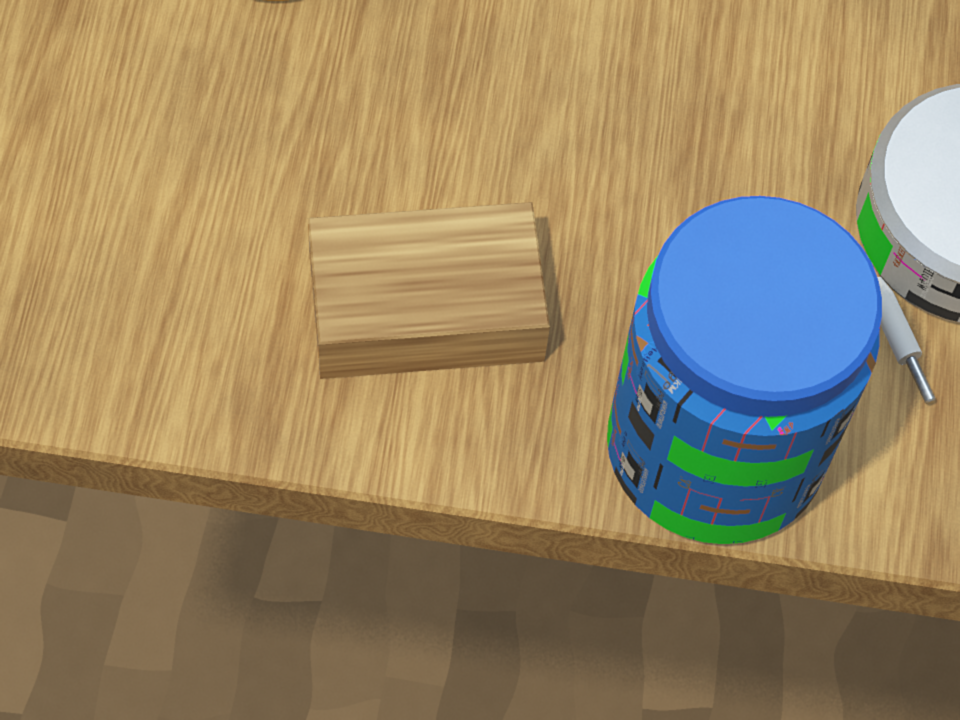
[request] What's the z-distance of the plug seen at 903,340 from the camera? Use inches. No need to be exact.
[reply] roughly 31 in
[request] Is the block seen at 427,290 less than 18 in from the camera? Return a boolean.
[reply] false
[request] Tell me how far into the scene the jar seen at 742,368 sits, measured from the camera. Use inches. No need to be exact.
[reply] roughly 26 in
[request] How far off is point 109,455 from whoever took this picture? Use inches. No need to be exact.
[reply] roughly 30 in
[request] If I'm looking through this camera, how far away is point 893,295? Use inches. No need to be exact.
[reply] roughly 31 in
